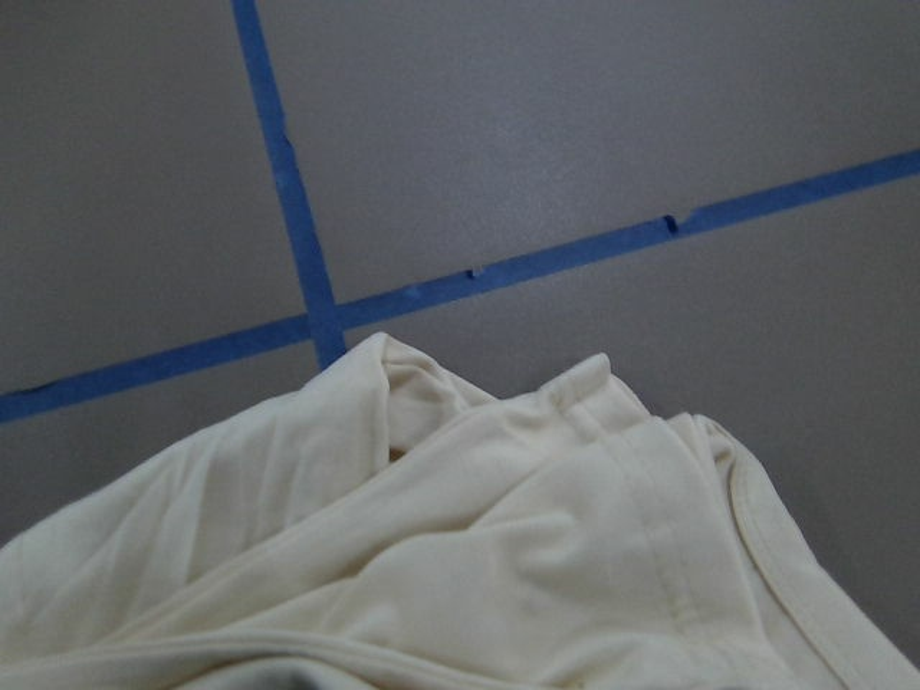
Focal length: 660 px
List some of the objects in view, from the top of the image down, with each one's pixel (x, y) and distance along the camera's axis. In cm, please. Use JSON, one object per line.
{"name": "blue tape", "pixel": [811, 190], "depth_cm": 24.6}
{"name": "blue tape", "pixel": [493, 276], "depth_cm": 23.2}
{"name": "blue tape", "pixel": [314, 281], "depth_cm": 23.3}
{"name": "blue tape", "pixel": [143, 371], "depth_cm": 21.9}
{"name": "cream fabric garment", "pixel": [385, 521], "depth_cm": 18.2}

